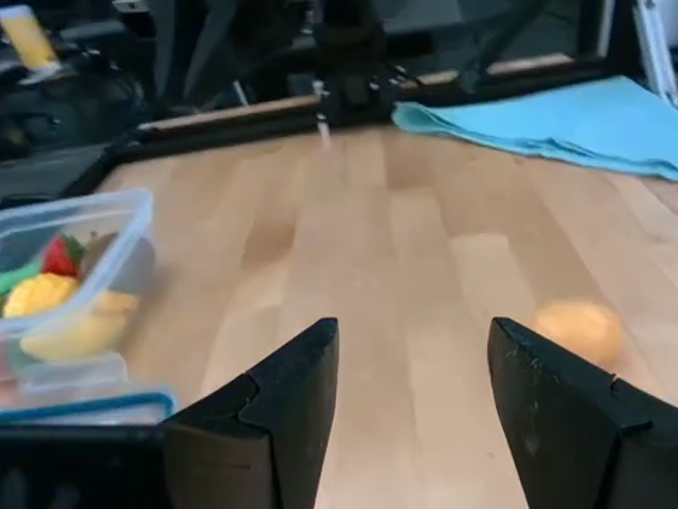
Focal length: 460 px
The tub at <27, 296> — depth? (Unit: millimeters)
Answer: 358 mm
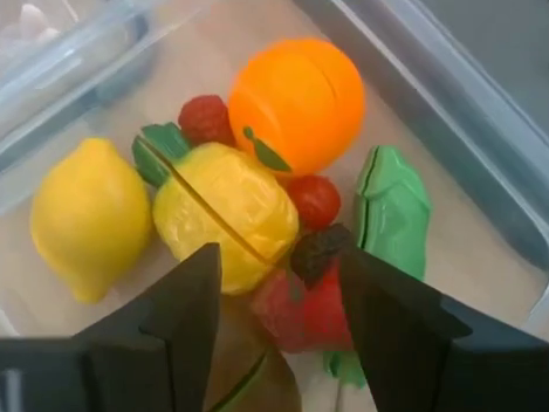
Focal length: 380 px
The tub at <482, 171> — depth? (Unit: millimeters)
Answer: 146 mm
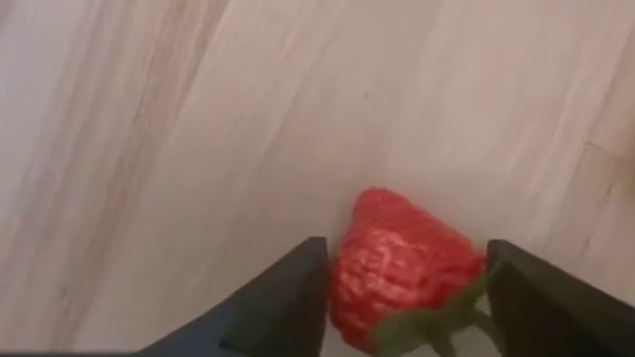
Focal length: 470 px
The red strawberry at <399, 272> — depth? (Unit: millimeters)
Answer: 91 mm
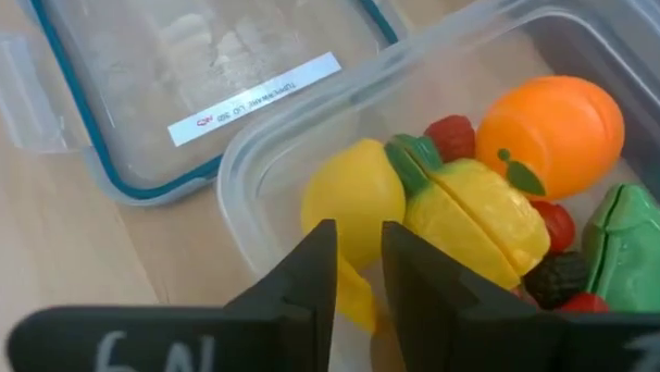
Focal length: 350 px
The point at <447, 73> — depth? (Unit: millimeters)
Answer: 194 mm
